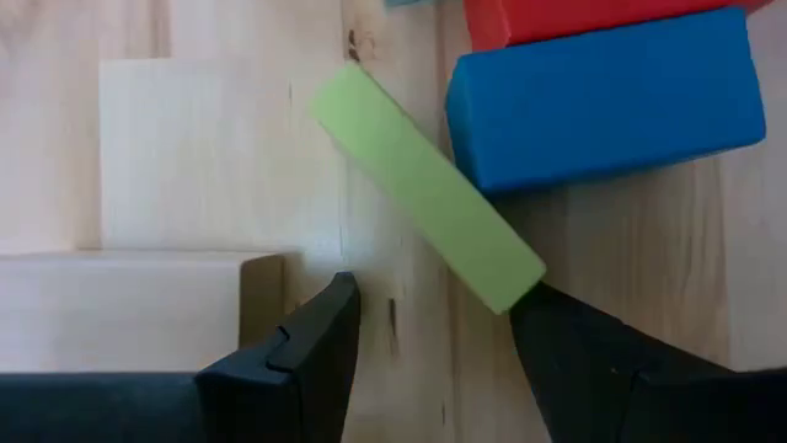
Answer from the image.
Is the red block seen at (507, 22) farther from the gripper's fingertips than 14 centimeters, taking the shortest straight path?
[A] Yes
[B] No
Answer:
B
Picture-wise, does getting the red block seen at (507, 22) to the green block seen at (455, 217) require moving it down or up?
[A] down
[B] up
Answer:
A
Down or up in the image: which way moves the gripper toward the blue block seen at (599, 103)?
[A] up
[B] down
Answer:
A
